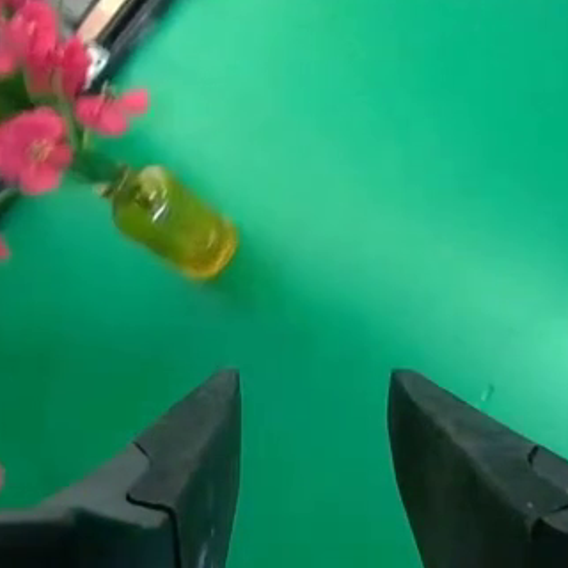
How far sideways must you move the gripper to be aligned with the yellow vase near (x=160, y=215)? left: 91 mm
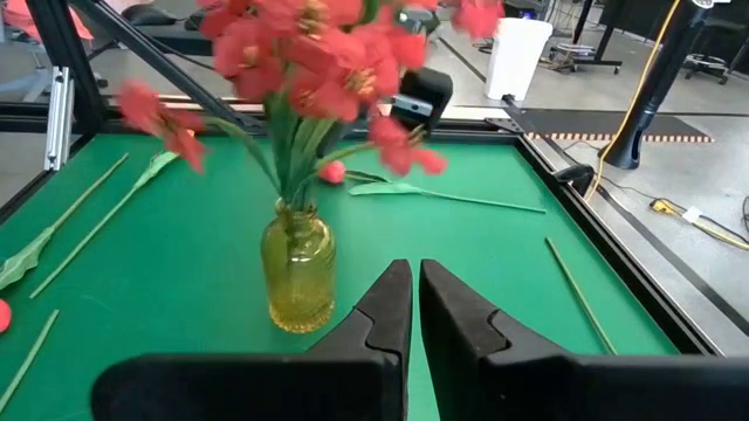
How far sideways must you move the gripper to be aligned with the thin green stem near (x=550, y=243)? right: 211 mm
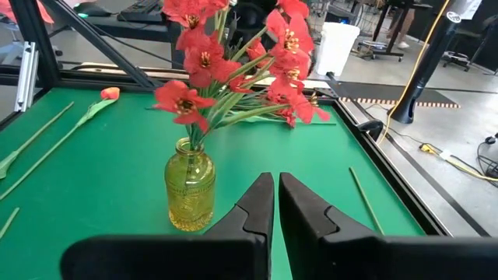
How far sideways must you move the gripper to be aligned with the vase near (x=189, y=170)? left: 84 mm
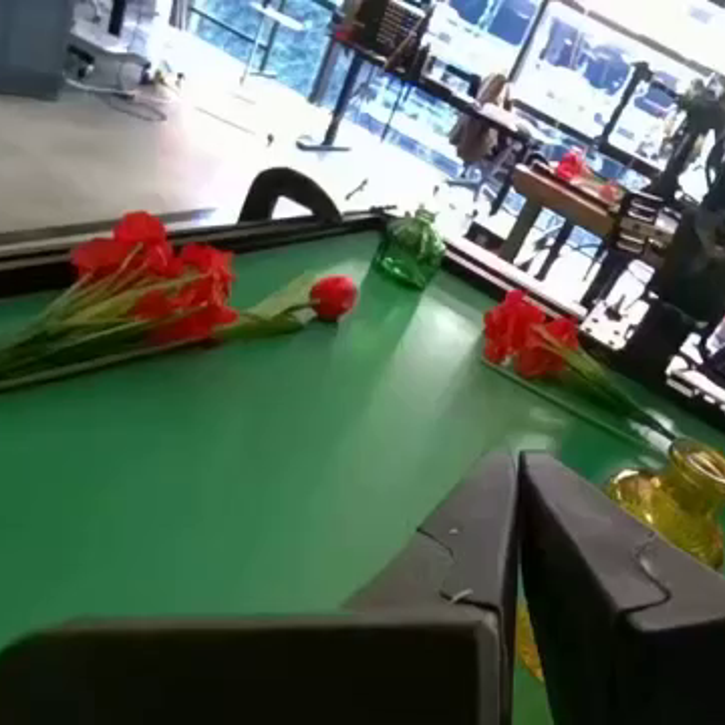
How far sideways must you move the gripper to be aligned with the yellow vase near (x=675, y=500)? right: 69 mm
